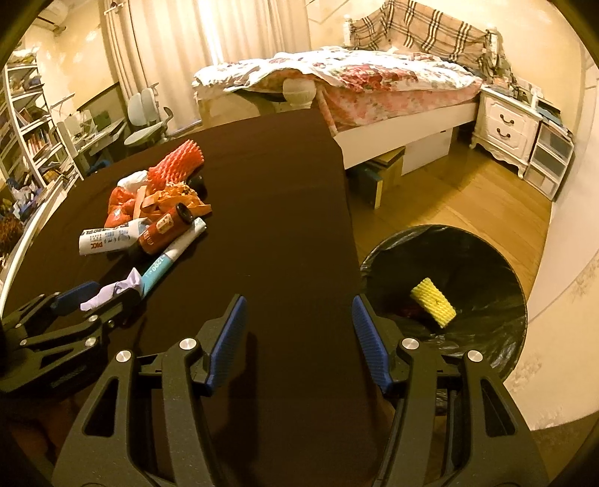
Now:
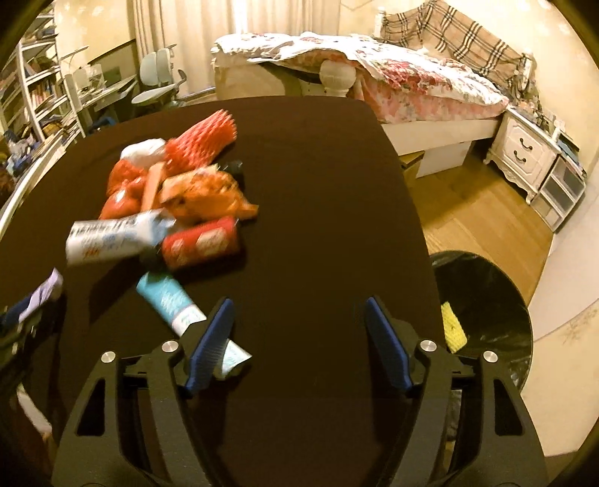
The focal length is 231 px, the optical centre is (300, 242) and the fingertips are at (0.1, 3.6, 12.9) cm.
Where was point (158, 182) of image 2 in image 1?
[143, 199]
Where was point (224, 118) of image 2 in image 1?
[191, 145]
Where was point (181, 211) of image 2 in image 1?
[157, 214]
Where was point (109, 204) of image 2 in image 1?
[110, 218]
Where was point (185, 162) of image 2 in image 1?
[163, 183]
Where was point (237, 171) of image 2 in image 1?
[199, 182]
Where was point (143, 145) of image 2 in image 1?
[134, 176]
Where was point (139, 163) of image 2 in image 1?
[130, 188]
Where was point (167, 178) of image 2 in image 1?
[149, 195]
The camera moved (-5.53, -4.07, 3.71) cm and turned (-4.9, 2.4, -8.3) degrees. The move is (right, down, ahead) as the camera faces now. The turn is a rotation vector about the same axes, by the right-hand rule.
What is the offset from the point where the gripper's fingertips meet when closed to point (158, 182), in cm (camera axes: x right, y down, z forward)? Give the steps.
In image 1: (143, 199)
Lens distortion: too large to triangulate
Depth by eye ≈ 15.4 cm
Right of the camera ≈ -11.3 cm
Down from the camera ≈ -4.7 cm
From the fingertips = (right, down, depth) − fingertips = (-11.3, -4.7, 15.4) − (0.1, 3.6, 12.9) = (-11.4, -8.3, 2.5) cm
If I closed now, would that point be between the fingertips? no
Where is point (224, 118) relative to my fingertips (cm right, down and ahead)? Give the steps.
In image 1: (191, 145)
Lens distortion: too large to triangulate
Depth by eye ≈ 20.8 cm
Right of the camera ≈ -8.0 cm
Down from the camera ≈ -12.9 cm
From the fingertips = (right, down, depth) − fingertips = (-8.0, -12.9, 20.8) − (0.1, 3.6, 12.9) = (-8.1, -16.5, 7.9) cm
If I closed now, would that point be between the fingertips? no
